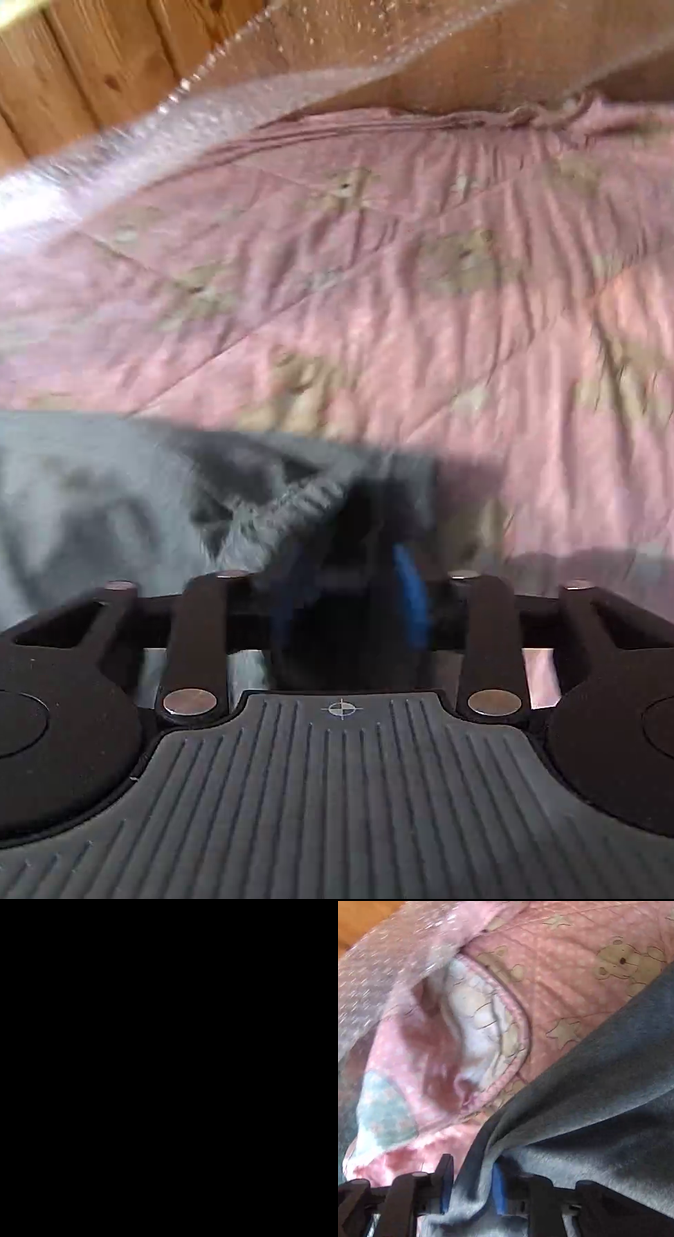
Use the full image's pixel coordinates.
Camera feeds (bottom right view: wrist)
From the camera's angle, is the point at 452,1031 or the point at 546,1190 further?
the point at 452,1031

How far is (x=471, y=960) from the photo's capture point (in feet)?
0.869

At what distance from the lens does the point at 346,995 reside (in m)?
0.183

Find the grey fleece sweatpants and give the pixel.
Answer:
[654, 1078]

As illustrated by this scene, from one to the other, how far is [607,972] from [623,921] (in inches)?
2.54

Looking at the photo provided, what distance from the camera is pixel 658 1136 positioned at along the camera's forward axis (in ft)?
0.511

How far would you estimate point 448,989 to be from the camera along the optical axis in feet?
0.822

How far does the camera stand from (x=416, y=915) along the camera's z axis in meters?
0.196

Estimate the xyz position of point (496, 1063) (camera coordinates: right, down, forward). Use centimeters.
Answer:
(-0.7, -0.4, 22.0)

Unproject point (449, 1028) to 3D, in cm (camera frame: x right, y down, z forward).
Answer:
(-5.0, -3.7, 23.9)

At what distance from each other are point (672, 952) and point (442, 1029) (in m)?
0.217

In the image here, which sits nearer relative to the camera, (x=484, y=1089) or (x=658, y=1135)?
(x=658, y=1135)

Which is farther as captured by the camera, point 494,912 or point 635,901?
point 494,912

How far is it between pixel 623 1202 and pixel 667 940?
0.224 m

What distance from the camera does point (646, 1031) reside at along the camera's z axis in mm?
172

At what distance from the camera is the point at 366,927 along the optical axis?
22.1 centimetres

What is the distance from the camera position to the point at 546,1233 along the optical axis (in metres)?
0.060

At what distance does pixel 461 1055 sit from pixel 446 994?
6.6 cm
